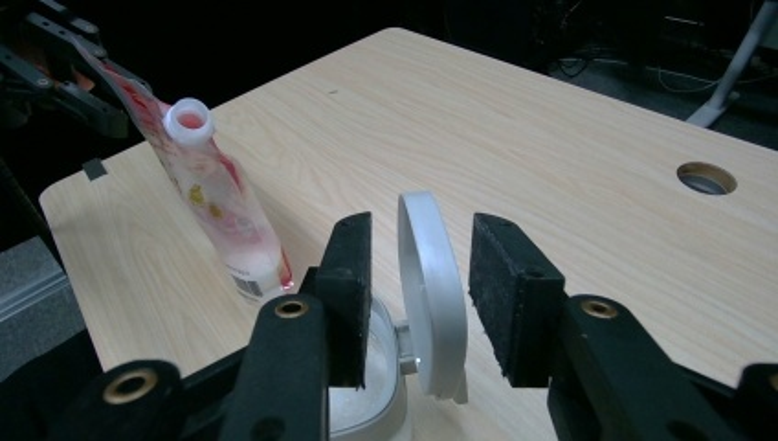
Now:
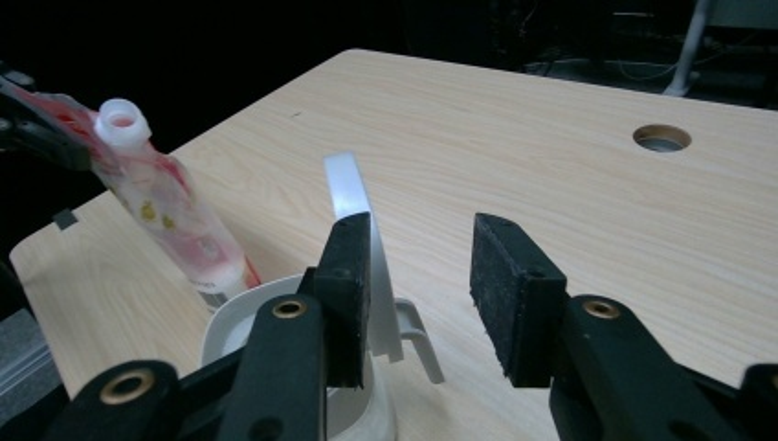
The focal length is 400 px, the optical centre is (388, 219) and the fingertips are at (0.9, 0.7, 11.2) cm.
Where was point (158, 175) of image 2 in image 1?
[217, 168]
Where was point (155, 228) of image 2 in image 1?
[200, 212]
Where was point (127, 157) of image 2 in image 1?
[188, 149]
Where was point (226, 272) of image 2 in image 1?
[262, 263]
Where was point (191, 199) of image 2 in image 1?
[242, 195]
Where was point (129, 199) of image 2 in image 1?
[179, 179]
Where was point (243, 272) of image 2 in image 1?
[277, 265]
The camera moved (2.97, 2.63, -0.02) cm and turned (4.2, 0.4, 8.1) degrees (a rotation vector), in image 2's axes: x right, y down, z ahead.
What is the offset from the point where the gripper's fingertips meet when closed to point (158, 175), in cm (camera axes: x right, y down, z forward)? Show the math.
In image 1: (217, 168)
Lens distortion: small
Without the rotation = (217, 168) rotated by (-4.2, -0.4, -8.1) degrees = (211, 222)
Parallax in x = 211 - 158 = 53 px
Pixels from centre = 211 - 388 = -177 px
Depth = (focal length * move right - pixels from centre * move ahead) / parallax = (400 * 2.97 - (-177) * (-0.02)) / 53 = (1188 - 3.54) / 53 = 1184.46 / 53 = 22.3 cm
Right of the camera = (x - centre x) * depth / focal length = (158 - 388) * 22.3 / 400 = -12.8 cm
Down from the camera = (y - centre y) * depth / focal length = (175 - 219) * 22.3 / 400 = -2.5 cm
Offset = (right, down, depth) - fingertips = (-12.8, -2.5, 22.3) - (0.9, 0.7, 11.2) = (-13.7, -3.2, 11.1) cm
Between the fingers? no
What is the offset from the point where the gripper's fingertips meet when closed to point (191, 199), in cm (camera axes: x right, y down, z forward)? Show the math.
In image 1: (242, 195)
Lens distortion: small
Without the rotation = (242, 195) rotated by (-4.2, -0.4, -8.1) degrees = (239, 245)
Parallax in x = 239 - 191 = 48 px
Pixels from centre = 239 - 388 = -149 px
Depth = (focal length * move right - pixels from centre * move ahead) / parallax = (400 * 2.97 - (-149) * (-0.02)) / 48 = (1188 - 2.98) / 48 = 1185.02 / 48 = 24.7 cm
Right of the camera = (x - centre x) * depth / focal length = (191 - 388) * 24.7 / 400 = -12.2 cm
Down from the camera = (y - centre y) * depth / focal length = (199 - 219) * 24.7 / 400 = -1.2 cm
Offset = (right, down, depth) - fingertips = (-12.2, -1.2, 24.7) - (0.9, 0.7, 11.2) = (-13.1, -1.9, 13.5) cm
Between the fingers? no
